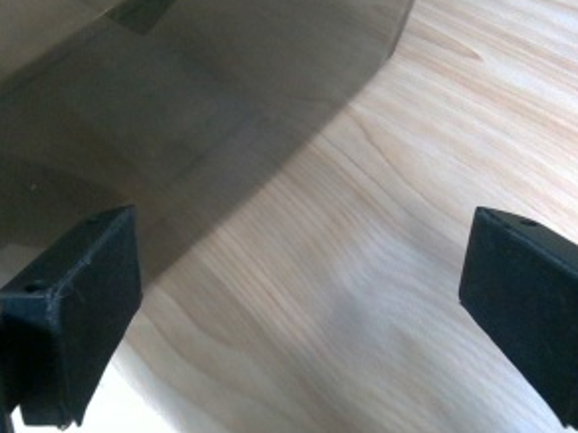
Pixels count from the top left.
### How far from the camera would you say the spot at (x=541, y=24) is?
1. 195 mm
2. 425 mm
1. 195 mm

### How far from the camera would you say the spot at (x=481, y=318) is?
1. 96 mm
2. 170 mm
1. 96 mm

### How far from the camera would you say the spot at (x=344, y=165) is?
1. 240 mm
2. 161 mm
2. 161 mm

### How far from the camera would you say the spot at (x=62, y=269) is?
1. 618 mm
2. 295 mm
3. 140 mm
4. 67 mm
4. 67 mm

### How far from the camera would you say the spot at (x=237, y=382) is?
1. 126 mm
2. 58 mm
1. 126 mm

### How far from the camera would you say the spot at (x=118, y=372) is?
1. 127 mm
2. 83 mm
1. 127 mm

